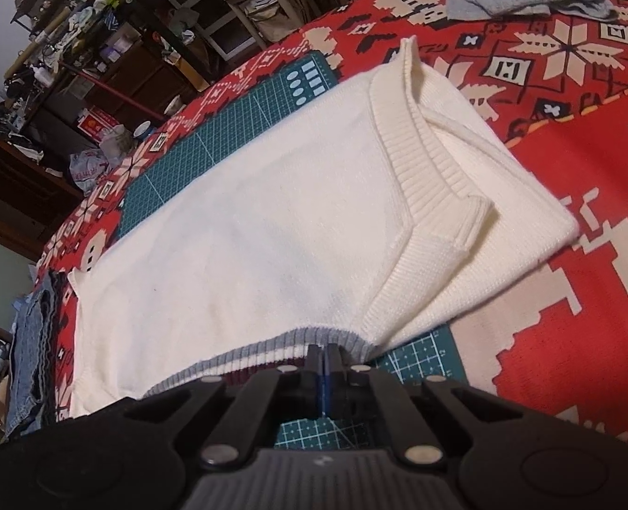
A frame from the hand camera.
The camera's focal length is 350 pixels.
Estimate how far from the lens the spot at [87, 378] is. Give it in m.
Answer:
Around 0.262 m.
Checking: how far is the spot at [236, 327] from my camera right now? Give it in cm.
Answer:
20.3 cm from the camera.
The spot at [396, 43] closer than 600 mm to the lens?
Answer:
yes
